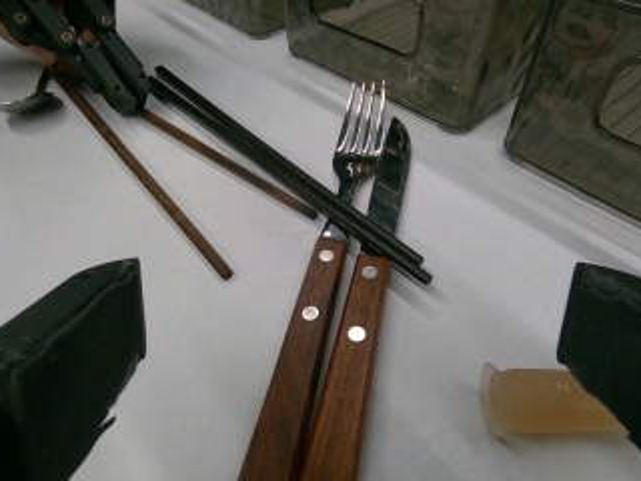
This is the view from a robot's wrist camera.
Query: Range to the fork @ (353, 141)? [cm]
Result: 22.7 centimetres.
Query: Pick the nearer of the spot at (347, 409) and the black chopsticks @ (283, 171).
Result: The spot at (347, 409).
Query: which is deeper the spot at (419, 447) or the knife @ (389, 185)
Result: The knife @ (389, 185).
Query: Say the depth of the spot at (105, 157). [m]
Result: 0.239 metres.
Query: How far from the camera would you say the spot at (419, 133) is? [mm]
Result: 235 millimetres.
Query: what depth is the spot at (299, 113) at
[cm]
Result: 25.5 centimetres.
